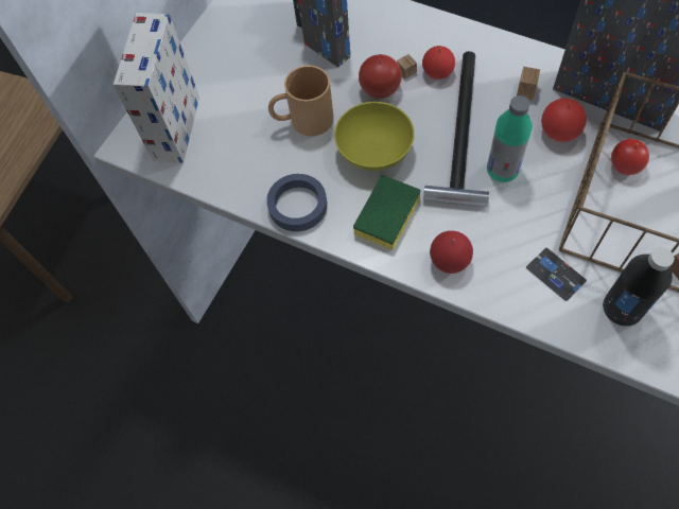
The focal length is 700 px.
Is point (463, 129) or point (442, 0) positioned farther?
point (442, 0)

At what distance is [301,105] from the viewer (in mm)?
1218

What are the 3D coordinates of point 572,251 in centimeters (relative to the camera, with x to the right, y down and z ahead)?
(38.4, -0.4, 115.0)

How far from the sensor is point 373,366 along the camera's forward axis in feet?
6.36

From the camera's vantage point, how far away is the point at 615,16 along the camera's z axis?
1107mm

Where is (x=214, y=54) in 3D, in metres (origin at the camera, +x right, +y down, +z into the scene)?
(-0.245, -0.394, 1.397)

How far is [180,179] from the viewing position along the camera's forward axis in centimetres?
126.9

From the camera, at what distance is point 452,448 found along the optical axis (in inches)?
71.89

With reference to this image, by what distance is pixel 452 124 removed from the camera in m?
1.29

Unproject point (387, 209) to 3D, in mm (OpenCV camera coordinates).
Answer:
(81, -76, 1183)

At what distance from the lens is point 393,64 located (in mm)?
1273

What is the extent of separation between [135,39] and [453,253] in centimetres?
61.3

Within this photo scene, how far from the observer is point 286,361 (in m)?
1.96

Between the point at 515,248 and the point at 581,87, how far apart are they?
345mm

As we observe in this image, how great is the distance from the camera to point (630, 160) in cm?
117.3

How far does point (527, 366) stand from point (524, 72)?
917mm

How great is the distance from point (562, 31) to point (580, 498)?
1570 mm

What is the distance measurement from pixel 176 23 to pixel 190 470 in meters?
1.11

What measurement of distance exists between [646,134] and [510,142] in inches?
12.24
